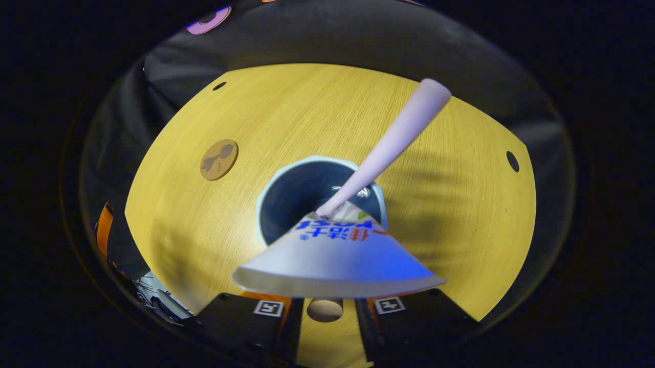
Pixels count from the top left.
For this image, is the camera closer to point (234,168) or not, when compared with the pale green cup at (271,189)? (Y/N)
N.
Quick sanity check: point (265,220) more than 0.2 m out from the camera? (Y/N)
N.
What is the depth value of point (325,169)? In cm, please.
10.6 cm.
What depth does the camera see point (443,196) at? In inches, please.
6.7 in.
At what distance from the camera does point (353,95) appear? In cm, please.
25.0 cm.
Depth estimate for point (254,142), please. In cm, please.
22.9 cm.
